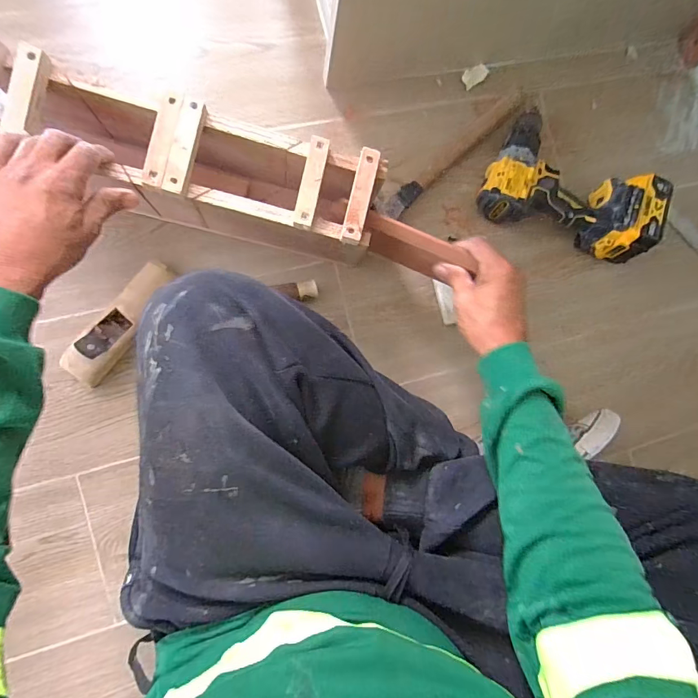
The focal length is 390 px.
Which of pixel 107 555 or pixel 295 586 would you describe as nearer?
pixel 295 586

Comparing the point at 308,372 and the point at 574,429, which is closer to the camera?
the point at 308,372

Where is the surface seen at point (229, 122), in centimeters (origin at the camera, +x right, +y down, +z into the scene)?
(-13.5, -25.6, 44.2)

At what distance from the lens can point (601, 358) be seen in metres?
0.64

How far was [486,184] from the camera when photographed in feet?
1.87

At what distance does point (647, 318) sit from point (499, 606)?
532 millimetres

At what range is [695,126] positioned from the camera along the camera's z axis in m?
0.69

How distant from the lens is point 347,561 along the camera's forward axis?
15.38 inches

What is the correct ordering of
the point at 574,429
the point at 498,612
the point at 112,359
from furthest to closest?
the point at 574,429 → the point at 112,359 → the point at 498,612

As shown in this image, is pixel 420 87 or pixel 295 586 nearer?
pixel 295 586

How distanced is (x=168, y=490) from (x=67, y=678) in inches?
14.64

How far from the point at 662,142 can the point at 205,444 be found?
865mm

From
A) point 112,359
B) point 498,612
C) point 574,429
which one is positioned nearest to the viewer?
point 498,612

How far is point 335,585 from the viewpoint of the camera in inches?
15.41

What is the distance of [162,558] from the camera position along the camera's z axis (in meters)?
0.39

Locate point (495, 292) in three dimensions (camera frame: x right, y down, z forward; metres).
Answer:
(0.158, -0.060, 0.421)

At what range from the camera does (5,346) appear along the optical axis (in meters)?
0.32

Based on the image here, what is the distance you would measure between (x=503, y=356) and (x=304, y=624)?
308 millimetres

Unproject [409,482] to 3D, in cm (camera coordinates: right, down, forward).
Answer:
(7.5, 16.5, 48.3)

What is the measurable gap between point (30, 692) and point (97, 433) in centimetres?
32.6

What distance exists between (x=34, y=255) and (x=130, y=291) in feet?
0.54

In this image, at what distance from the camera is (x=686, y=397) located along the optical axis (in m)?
0.67

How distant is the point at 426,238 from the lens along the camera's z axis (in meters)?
0.47
